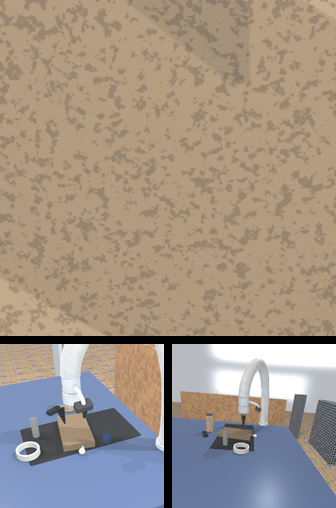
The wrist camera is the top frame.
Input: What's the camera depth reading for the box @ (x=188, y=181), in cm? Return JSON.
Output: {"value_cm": 18.3}
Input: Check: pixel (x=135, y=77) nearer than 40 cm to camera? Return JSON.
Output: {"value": true}
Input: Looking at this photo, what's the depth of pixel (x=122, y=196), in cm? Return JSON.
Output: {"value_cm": 18.5}
